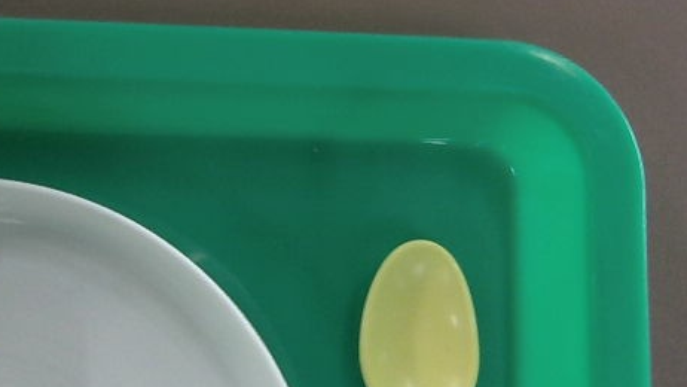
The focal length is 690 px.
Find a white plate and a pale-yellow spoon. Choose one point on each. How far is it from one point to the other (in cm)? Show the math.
White plate: pixel (109, 383), depth ≈ 19.8 cm
Pale-yellow spoon: pixel (420, 354), depth ≈ 20.1 cm
Gap across the image ≈ 9.0 cm
Depth gap = 20.1 − 19.8 = 0.3 cm
Straight-line distance = √(gap across the image² + depth gap²) = √(9.0² + 0.3²) = 9.0 cm
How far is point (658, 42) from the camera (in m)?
0.220
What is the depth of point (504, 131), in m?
0.202
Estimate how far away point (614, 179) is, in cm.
18.4
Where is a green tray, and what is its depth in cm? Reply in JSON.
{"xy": [284, 154], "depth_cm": 21.1}
